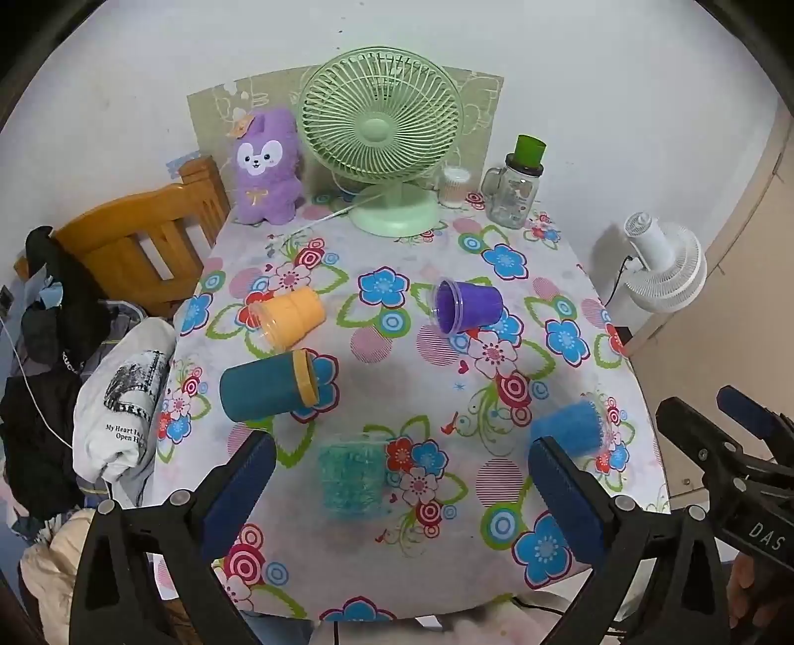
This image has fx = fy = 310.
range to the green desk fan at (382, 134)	12.2 in
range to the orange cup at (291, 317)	13.6 in
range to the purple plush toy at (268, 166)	17.0 in
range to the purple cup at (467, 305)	14.1 in
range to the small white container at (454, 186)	20.8 in
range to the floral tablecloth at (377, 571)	9.9 in
